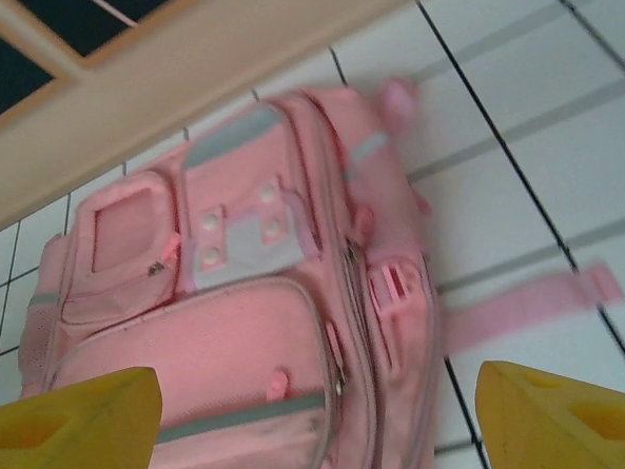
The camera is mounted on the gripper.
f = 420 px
From the camera, how far is the spot at pixel x=360, y=403?
10in or so.
Of the spot at pixel x=558, y=450 and the spot at pixel x=329, y=173, which sits deeper in the scene?
My answer is the spot at pixel x=329, y=173.
is the spot at pixel x=125, y=58 behind the spot at pixel x=57, y=318 depth-wise
Return a boolean.
True
Checking: how far is the spot at pixel x=65, y=357 from my camera right now?
About 13in from the camera.
Tell me the distance from the camera to the spot at pixel x=100, y=153.
The camera is 22in from the spot at pixel x=100, y=153.
If you stretched a string from the spot at pixel x=100, y=153 straight to the spot at pixel x=65, y=357, how long would it be?
approx 13in
